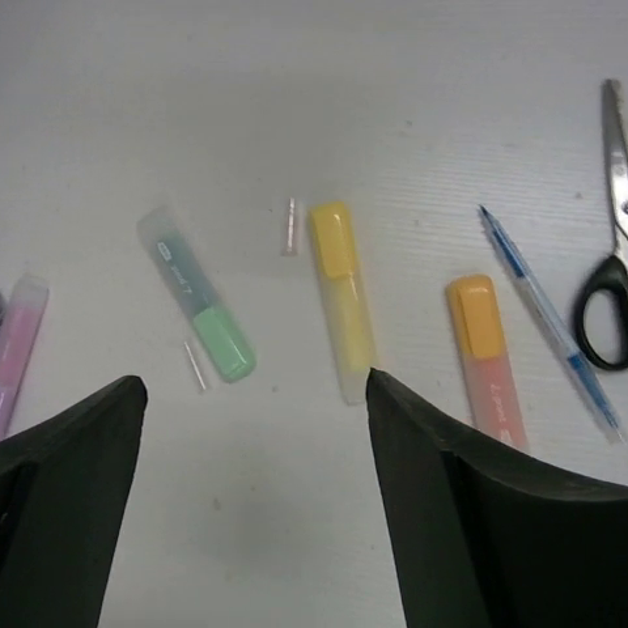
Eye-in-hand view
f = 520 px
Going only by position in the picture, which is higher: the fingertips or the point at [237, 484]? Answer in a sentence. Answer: The fingertips are higher in the picture.
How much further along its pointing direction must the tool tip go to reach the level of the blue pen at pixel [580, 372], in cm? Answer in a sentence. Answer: Only counting the approach direction, the blue pen at pixel [580, 372] is forward of the fingertip plane by 7.3 centimeters.
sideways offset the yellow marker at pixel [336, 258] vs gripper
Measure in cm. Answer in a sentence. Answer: The horizontal offset in the image from the tool tip to the yellow marker at pixel [336, 258] is 4.2 centimeters right.
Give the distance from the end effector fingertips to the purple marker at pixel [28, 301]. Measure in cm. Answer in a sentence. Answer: The separation between the fingertips and the purple marker at pixel [28, 301] measures 25.9 centimeters.
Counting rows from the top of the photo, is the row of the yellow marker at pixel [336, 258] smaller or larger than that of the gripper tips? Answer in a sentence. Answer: The row number is smaller for the yellow marker at pixel [336, 258].
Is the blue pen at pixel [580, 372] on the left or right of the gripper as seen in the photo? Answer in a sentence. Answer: The blue pen at pixel [580, 372] lies to the gripper's right.
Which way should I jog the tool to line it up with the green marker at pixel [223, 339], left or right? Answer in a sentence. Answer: The green marker at pixel [223, 339] lies to the gripper's left.
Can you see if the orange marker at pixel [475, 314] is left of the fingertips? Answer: No.
